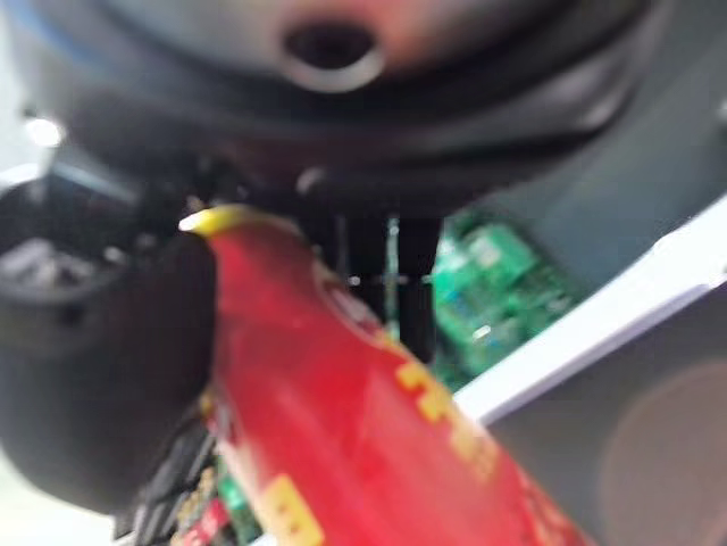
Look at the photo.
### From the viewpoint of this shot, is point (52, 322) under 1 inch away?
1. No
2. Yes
1.

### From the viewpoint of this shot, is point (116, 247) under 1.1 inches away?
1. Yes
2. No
2.

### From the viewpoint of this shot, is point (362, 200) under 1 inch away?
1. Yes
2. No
2.

